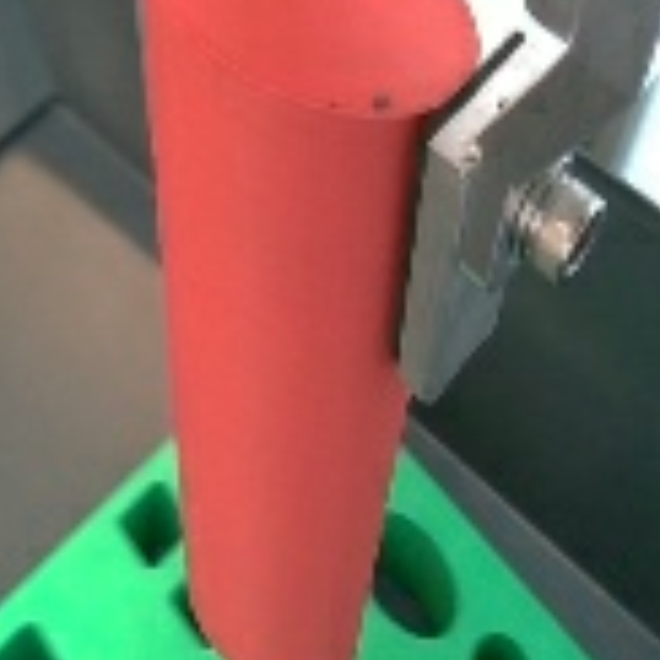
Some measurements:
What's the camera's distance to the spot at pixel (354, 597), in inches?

Looks like 7.7 inches.

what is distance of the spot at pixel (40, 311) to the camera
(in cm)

Its depth is about 49.9 centimeters.

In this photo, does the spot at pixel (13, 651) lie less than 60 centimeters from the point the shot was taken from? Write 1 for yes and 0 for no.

1

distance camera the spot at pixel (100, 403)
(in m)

Around 0.474 meters.

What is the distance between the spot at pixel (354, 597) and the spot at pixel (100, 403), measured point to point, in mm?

About 312 millimeters apart.

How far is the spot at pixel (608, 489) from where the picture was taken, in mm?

The camera is 433 millimeters from the spot at pixel (608, 489).

